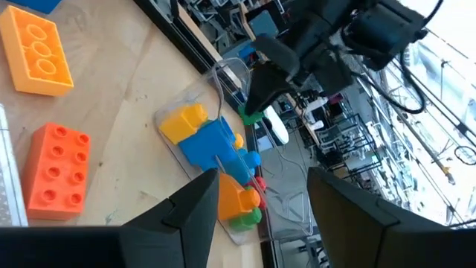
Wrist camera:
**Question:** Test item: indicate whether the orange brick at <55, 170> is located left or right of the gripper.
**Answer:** I'm going with left.

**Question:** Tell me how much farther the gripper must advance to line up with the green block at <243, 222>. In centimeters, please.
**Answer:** 18.0 cm or so.

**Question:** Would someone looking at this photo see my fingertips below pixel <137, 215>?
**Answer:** No.

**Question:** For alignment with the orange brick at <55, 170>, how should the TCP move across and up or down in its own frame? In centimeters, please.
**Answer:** It's 13.7 cm left and 2.4 cm down in the gripper's frame.

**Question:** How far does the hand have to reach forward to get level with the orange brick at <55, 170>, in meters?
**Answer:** 0.047 m ahead.

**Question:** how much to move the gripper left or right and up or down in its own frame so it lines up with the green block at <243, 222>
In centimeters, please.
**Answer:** To center the green block at <243, 222> on the tool axis, the gripper moves 0.5 cm left and 18.2 cm down.

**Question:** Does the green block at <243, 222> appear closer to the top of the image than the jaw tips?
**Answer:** No.

